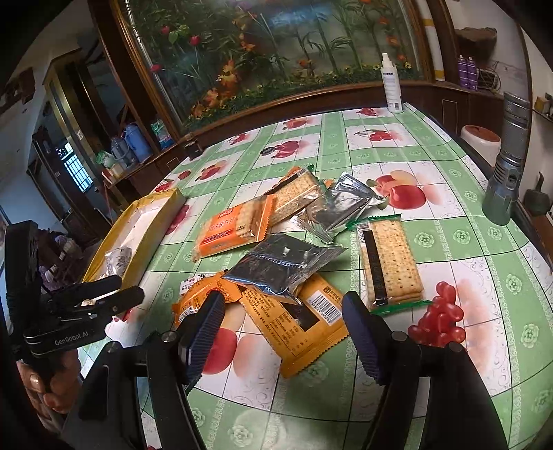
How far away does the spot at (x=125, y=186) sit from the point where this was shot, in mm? 1713 mm
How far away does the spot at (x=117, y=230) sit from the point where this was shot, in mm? 405 mm
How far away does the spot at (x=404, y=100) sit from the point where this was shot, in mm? 911 mm
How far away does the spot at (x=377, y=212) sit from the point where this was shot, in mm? 230 mm
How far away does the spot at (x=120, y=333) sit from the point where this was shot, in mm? 225 mm
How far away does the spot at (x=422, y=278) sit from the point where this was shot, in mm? 159 mm
